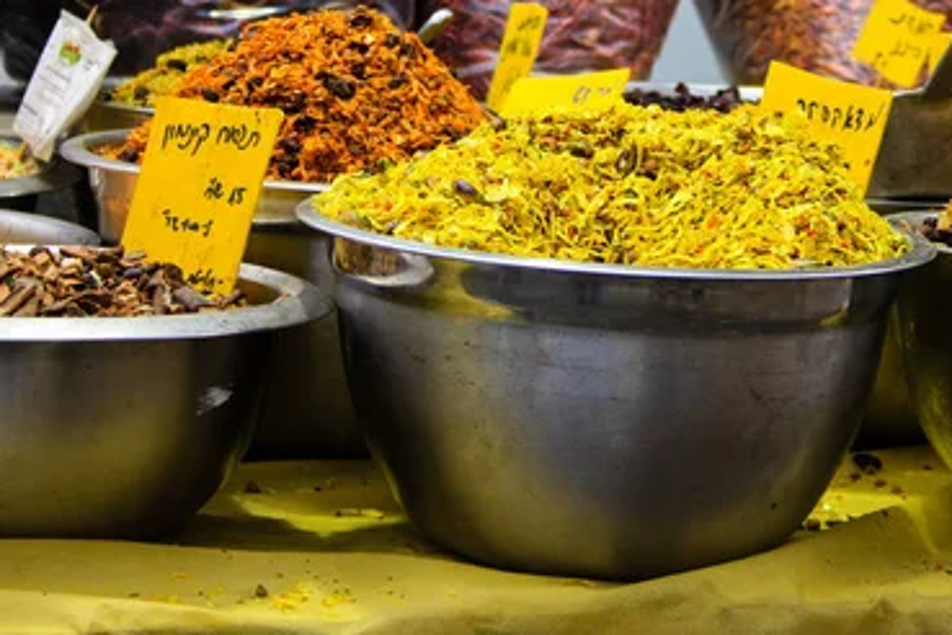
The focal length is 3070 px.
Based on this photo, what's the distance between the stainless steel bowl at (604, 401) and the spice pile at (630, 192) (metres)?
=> Around 0.15 metres
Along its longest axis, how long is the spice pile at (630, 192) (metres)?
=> Around 0.35 metres
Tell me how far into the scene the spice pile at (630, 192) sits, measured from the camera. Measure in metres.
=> Around 1.88 metres
